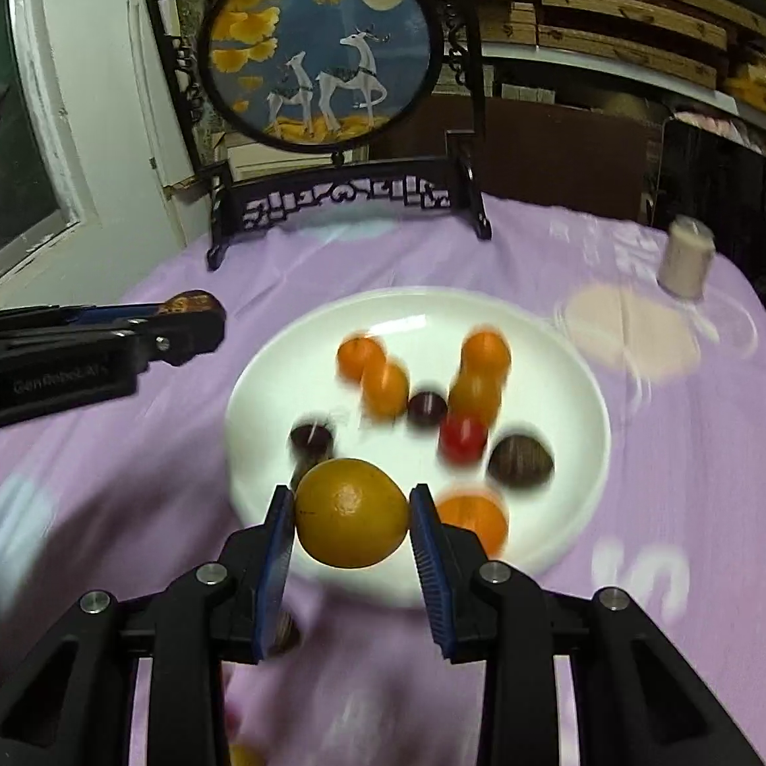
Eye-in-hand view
Input: To bring the dark fruit at (519, 462) to the yellow fruit at (351, 512), is the motion to the right or to the left in the image?
Output: left
Input: If the robot picked up the white plate at (552, 396) and carried it over to the yellow fruit at (351, 512), would it move up or down in the image?
Output: down
Input: If the yellow fruit at (351, 512) stays put, does the dark fruit at (519, 462) need a nudge closer to the camera or farther from the camera to meet it?
Output: closer
Input: Is the red tomato at (461, 441) broader than 7 cm? (yes/no)
Output: no
Input: Along the camera's depth axis, is the yellow fruit at (351, 512) closer or farther than the red tomato at (461, 441)?
Output: closer
Input: Imagine someone sliding the yellow fruit at (351, 512) over to the white plate at (552, 396). Right or left, in the image?
Output: right
